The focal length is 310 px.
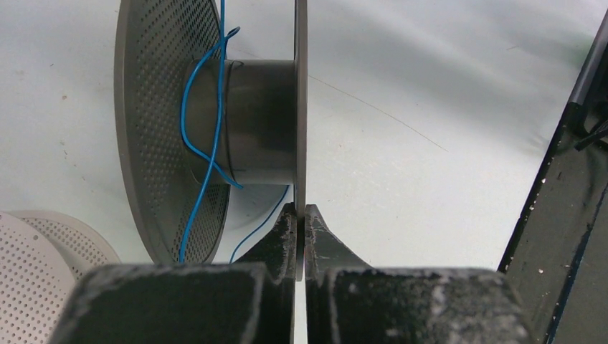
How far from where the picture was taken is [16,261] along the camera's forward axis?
0.699ft

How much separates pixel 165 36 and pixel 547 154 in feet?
1.21

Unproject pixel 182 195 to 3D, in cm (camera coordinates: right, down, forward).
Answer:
(-6.6, 1.2, 16.3)

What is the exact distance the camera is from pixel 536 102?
1.089ft

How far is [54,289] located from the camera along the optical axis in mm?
211

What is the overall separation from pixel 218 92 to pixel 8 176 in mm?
264

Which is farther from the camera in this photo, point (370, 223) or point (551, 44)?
point (551, 44)

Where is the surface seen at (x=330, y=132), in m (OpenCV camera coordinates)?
(0.025, -0.040, 0.312)

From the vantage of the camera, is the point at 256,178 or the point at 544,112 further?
the point at 544,112

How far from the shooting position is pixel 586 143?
1.053 feet

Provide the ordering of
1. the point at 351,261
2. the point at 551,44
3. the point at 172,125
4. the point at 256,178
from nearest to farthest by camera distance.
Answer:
the point at 351,261 → the point at 172,125 → the point at 256,178 → the point at 551,44

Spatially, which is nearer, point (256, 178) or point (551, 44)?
point (256, 178)

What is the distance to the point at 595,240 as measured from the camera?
0.31m

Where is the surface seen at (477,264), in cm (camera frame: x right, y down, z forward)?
(16.7, 9.0, 29.8)

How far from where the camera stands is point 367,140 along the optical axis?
313 millimetres

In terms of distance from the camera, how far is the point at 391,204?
0.995 ft

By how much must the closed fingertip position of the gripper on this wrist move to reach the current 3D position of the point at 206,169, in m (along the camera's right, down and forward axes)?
(-0.056, -0.021, 0.029)

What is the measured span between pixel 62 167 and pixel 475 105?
42.0 centimetres

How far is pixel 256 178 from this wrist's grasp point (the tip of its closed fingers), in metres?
0.05

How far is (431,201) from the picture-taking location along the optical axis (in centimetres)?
30.6

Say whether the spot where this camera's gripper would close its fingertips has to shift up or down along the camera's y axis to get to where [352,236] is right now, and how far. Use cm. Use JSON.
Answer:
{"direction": "down", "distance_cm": 4.2}

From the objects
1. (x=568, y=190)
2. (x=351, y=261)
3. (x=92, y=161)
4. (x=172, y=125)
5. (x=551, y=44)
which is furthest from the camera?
(x=551, y=44)

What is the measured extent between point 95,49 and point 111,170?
0.423 feet

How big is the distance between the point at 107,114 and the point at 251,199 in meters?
0.17

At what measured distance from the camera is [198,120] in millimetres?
165

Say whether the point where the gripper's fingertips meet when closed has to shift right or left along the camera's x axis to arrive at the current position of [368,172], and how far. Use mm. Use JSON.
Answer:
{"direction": "right", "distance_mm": 63}

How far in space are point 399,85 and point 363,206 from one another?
13.4 cm
